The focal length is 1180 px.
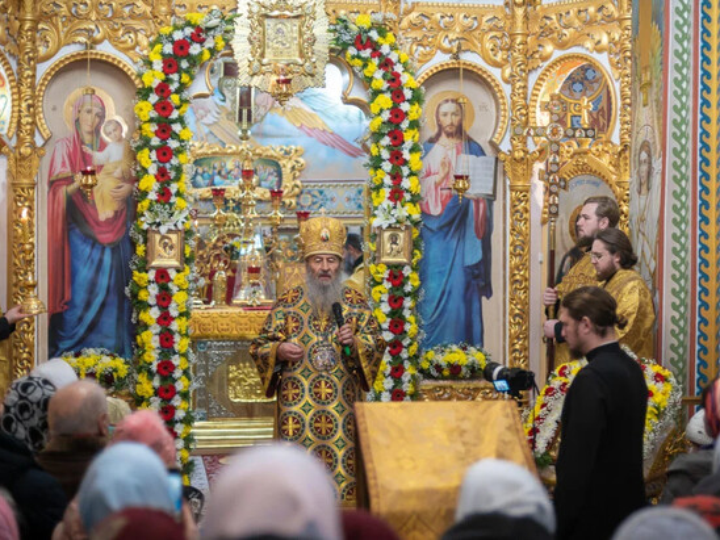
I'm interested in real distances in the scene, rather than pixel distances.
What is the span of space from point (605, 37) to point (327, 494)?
9383 millimetres

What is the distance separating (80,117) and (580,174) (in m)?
4.81

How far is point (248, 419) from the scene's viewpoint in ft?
41.1

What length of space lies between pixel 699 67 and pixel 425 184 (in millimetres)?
3538

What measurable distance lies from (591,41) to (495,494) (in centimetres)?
874

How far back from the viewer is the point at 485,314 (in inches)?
457

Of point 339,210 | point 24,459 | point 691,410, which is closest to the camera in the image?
point 24,459

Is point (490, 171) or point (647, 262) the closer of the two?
point (647, 262)

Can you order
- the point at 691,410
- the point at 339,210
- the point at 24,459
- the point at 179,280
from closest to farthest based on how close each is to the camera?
the point at 24,459, the point at 691,410, the point at 179,280, the point at 339,210

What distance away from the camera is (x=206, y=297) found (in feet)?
44.6

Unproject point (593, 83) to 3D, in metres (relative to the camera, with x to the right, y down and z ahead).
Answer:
(2.28, -1.83, 11.47)

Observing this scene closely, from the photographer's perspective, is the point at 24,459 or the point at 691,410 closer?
the point at 24,459

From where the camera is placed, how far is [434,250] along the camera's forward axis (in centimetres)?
1158

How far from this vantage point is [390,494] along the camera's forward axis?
4.59 metres

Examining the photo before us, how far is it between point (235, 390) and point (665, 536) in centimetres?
979

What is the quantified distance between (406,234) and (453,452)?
20.3 ft

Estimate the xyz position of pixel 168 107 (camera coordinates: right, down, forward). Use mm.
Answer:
(-1720, -1467, 10678)

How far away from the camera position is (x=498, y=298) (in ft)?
38.1

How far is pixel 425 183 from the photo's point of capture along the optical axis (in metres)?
11.6

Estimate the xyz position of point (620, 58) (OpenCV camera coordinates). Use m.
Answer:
(2.51, -2.04, 11.30)

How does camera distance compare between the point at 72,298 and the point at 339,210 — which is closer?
the point at 72,298

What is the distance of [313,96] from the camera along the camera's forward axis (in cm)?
1489

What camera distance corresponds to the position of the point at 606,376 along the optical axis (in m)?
5.10
